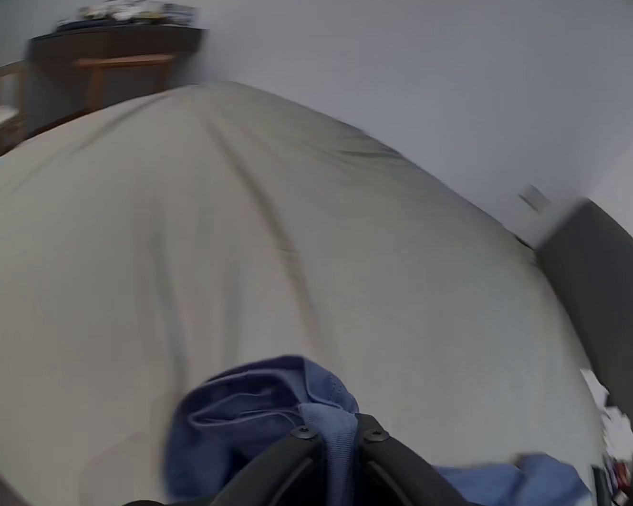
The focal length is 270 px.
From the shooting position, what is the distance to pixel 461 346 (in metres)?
0.432

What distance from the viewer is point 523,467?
0.254 m

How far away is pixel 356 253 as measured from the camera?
1.686ft

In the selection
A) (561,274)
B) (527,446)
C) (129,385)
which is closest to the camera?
(129,385)

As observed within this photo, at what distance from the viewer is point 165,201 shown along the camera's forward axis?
42.4 centimetres

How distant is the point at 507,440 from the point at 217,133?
97.7 cm

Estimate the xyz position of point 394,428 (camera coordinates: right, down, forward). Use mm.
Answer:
(91, 211, 272)

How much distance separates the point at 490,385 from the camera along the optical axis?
1.259ft

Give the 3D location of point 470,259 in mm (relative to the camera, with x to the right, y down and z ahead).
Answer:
(471, 8, 747)

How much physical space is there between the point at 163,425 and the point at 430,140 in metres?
1.413

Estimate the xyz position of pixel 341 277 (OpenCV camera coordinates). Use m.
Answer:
(0.042, 0.041, 0.445)

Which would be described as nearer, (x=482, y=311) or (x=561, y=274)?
(x=482, y=311)

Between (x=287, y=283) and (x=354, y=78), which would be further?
(x=354, y=78)

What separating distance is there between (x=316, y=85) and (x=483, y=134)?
0.838 m

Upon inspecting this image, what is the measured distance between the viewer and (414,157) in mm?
1263

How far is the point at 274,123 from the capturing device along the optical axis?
0.942 meters

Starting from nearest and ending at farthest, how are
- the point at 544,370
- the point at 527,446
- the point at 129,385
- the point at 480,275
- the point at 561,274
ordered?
the point at 129,385 < the point at 527,446 < the point at 544,370 < the point at 480,275 < the point at 561,274

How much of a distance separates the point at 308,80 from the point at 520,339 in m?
1.351

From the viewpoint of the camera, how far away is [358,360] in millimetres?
333

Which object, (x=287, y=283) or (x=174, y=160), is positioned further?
(x=174, y=160)

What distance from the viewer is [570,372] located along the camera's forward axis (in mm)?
539

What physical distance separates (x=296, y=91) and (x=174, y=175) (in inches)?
38.50

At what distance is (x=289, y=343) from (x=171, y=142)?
57.1 cm
